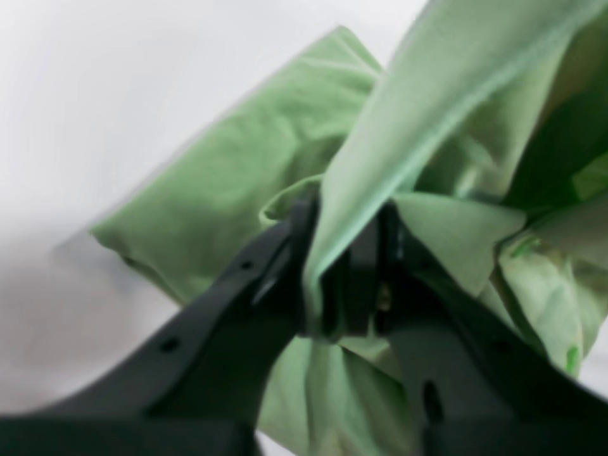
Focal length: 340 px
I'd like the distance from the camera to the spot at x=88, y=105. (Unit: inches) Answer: 7.1
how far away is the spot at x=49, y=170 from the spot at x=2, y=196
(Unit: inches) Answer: 0.8
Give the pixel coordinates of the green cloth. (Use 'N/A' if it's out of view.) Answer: x=232, y=189
